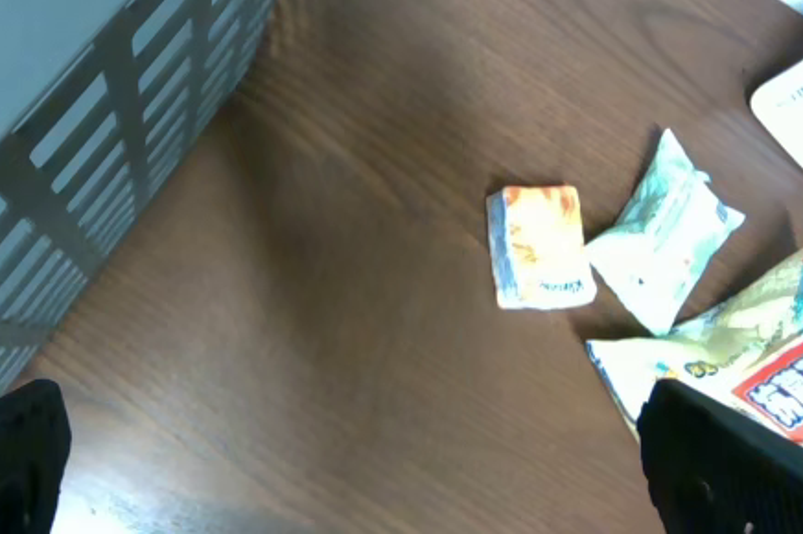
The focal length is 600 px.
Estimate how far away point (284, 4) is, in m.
0.402
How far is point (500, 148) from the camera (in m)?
0.408
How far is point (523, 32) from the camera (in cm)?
44.0
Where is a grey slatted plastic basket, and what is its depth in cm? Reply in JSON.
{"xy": [32, 111], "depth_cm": 8.7}
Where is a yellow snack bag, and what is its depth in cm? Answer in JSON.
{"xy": [787, 359], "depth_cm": 33.8}
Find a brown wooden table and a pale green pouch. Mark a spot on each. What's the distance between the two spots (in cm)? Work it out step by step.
Brown wooden table: pixel (363, 330), depth ~ 35.3 cm
Pale green pouch: pixel (662, 231), depth ~ 37.4 cm
Offset in the image plane ~ 19.7 cm
Depth offset = 37.4 - 35.3 = 2.1 cm
Total distance = sqrt(offset in the image plane**2 + depth offset**2) = sqrt(19.7**2 + 2.1**2) = 19.8 cm
